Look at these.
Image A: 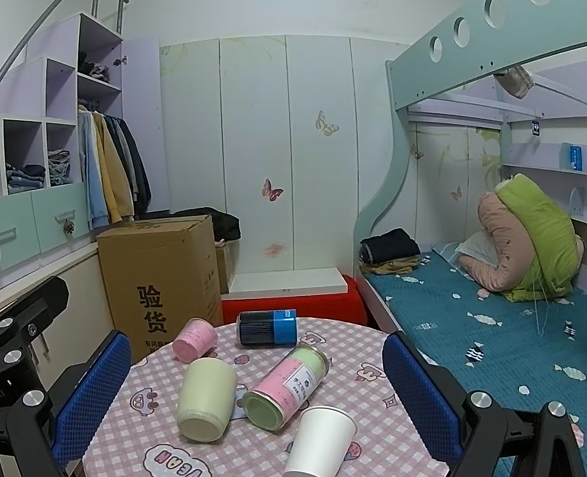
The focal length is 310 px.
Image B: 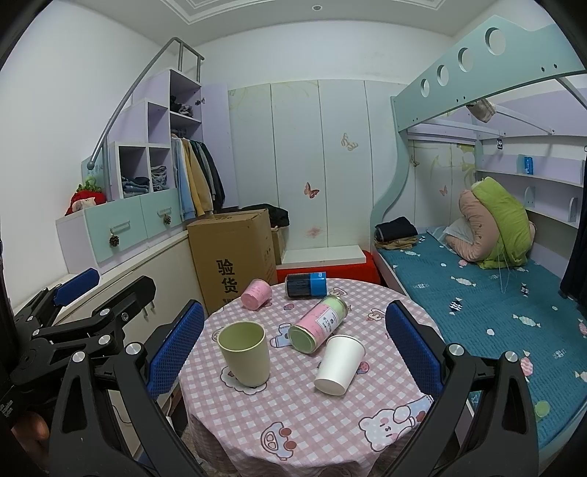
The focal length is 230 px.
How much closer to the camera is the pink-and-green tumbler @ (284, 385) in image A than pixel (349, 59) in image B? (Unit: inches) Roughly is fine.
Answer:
43 in
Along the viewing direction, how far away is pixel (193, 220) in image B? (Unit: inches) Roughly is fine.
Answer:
56 in
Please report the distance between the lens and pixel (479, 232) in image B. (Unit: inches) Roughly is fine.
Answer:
44 in
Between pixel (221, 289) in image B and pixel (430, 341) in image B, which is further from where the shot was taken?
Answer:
Pixel (221, 289) in image B
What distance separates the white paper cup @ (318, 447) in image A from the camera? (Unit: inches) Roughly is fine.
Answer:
11 in
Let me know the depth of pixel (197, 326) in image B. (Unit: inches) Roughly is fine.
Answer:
4 in
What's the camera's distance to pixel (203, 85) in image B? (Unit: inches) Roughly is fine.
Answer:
60 in
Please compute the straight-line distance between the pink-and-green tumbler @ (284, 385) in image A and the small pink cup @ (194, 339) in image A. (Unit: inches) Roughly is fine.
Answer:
9 in
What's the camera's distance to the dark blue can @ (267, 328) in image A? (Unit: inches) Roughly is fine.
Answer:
22 in
